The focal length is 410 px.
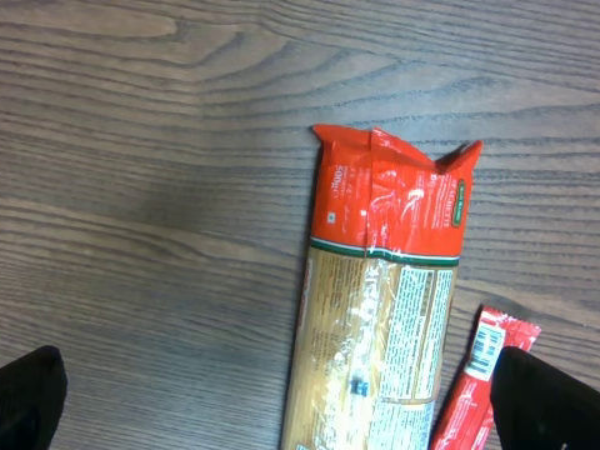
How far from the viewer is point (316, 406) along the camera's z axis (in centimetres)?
23.0

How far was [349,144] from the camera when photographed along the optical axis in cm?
22.2

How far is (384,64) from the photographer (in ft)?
0.778

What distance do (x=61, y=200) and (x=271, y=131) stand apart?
135 mm

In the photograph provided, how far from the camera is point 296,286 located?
0.818 ft

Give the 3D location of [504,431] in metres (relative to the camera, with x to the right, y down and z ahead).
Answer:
(0.042, 0.042, 0.085)

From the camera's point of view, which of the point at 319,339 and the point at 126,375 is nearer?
the point at 319,339

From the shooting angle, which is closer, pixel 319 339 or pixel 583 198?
pixel 319 339

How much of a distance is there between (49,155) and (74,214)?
3.8 cm

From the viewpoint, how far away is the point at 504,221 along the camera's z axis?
0.250 metres

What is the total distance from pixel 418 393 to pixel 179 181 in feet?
0.596

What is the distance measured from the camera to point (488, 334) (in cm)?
25.1

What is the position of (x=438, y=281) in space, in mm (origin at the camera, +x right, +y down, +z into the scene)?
(72, 30, 218)

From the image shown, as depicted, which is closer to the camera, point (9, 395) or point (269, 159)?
point (9, 395)

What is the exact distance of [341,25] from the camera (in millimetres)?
234

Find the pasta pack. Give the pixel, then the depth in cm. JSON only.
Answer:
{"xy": [384, 300], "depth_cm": 21.5}

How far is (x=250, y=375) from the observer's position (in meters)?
0.255

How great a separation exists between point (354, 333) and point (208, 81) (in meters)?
0.164
